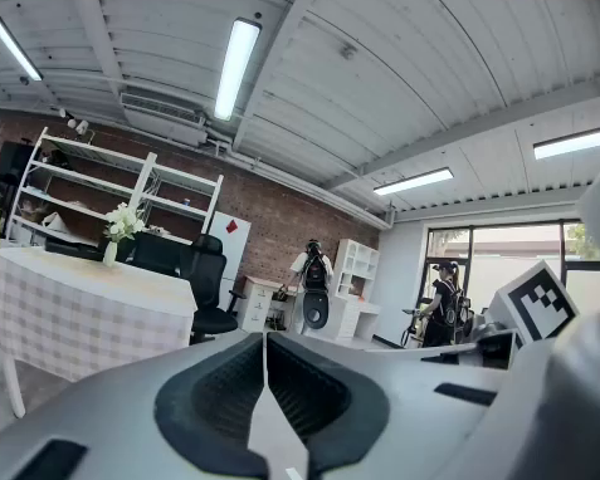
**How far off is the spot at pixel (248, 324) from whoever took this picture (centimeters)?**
252 centimeters

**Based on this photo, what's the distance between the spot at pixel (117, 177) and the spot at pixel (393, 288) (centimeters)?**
561 centimeters

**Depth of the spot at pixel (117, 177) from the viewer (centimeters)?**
204 centimeters

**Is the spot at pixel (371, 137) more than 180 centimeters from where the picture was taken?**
yes

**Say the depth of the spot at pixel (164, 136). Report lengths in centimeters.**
234 centimeters

